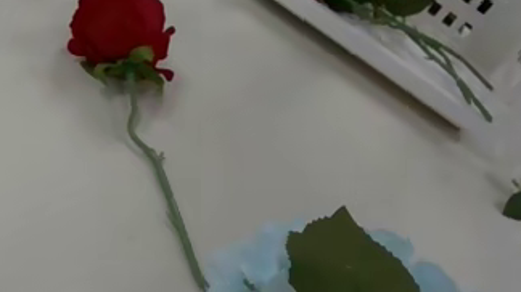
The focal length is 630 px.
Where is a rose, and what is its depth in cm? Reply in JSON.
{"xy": [111, 20], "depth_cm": 47.9}
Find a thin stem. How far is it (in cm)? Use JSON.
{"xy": [158, 162], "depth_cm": 46.6}
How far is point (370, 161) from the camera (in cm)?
59.2
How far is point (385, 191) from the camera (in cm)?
56.6
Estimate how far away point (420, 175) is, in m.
0.61
